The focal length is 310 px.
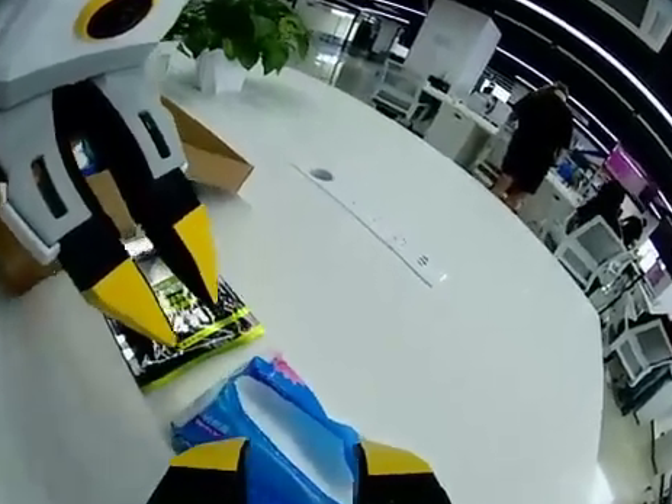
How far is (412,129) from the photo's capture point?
319.0 centimetres

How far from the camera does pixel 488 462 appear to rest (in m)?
0.24

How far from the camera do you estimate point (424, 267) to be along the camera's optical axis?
424 millimetres

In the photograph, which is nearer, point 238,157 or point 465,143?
point 238,157

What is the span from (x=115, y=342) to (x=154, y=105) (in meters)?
0.19

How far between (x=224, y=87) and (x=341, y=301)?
671 millimetres

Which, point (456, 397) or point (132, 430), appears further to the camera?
point (456, 397)

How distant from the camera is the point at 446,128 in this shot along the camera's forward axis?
281.1 cm

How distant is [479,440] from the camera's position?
0.26 m

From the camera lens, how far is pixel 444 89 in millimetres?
4555

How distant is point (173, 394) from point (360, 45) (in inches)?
242.22

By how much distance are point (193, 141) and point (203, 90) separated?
38.5cm

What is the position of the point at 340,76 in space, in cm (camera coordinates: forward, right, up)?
(452.1, 15.2, 294.4)

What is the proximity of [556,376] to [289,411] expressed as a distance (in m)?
0.47

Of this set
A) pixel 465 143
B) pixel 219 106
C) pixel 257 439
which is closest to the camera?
pixel 257 439

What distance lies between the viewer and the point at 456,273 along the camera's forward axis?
44.8 cm

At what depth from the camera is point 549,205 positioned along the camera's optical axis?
2353 millimetres

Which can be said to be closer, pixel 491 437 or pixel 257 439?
pixel 257 439

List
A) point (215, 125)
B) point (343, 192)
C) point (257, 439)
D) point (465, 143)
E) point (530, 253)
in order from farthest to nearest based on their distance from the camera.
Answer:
point (465, 143) > point (530, 253) > point (215, 125) > point (343, 192) > point (257, 439)

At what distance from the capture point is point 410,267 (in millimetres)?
413

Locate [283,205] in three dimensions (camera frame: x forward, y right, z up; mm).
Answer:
(407, -69, 63)

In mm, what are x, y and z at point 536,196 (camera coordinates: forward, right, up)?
(2411, 1879, 582)

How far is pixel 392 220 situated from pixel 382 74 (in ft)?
10.39
